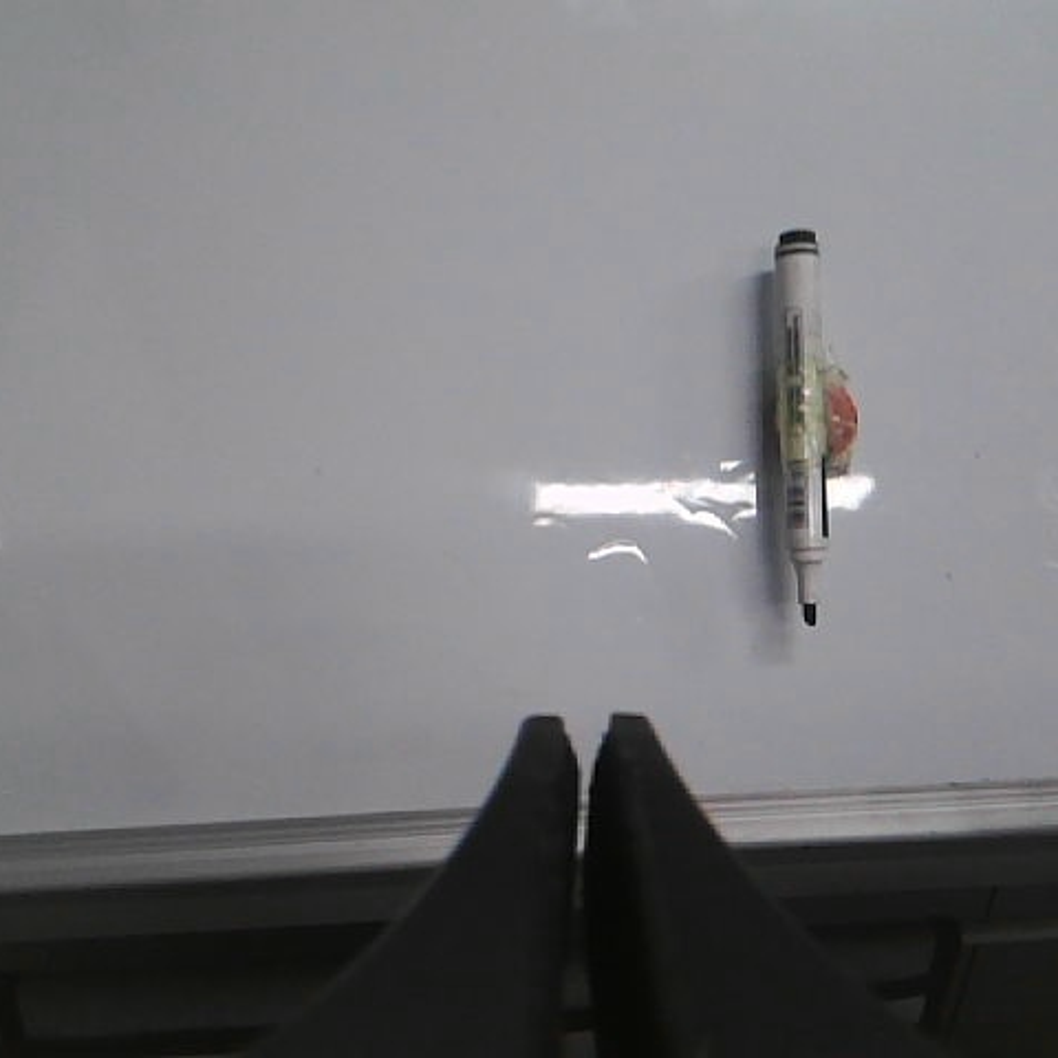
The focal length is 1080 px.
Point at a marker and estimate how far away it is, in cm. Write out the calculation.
Position in the image: (801, 419)
Edge pixels: (793, 230), (811, 624)
Apparent size = sqrt((811 - 793)^2 + (624 - 230)^2) = 394 px
Actual size ≈ 13.4 cm
Depth = focal length * actual size / apparent size = 1080 * 13.4 / 394 = 36.7 cm
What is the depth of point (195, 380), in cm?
36.9
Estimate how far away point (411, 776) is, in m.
0.371
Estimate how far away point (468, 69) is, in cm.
38.5
